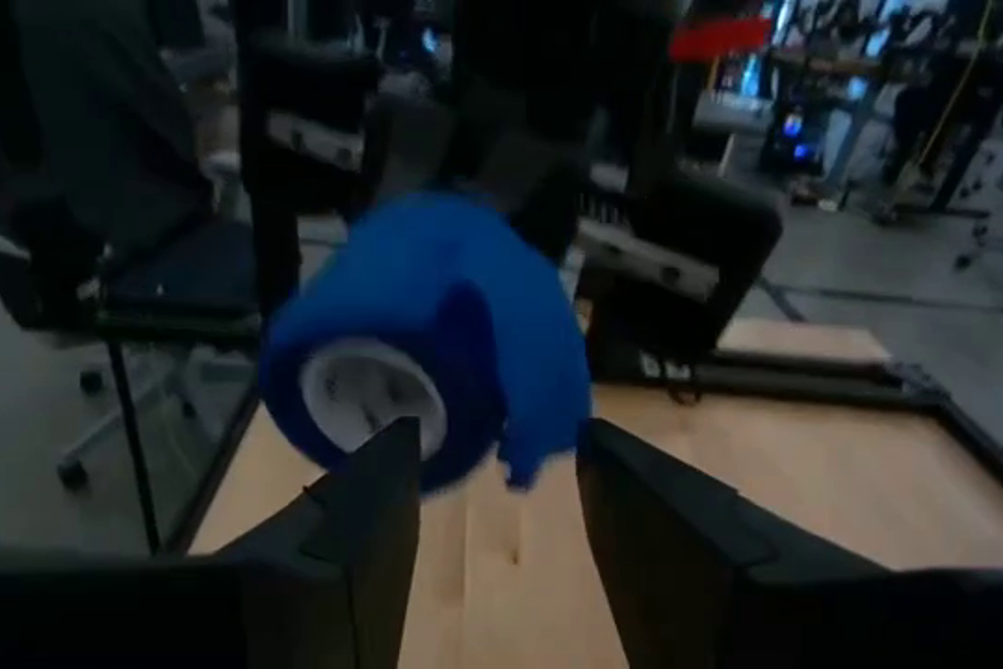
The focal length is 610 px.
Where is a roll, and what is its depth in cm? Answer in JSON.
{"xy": [426, 333], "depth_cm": 10.4}
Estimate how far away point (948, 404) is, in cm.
65.8
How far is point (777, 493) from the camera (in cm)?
54.1
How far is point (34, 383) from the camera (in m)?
1.710
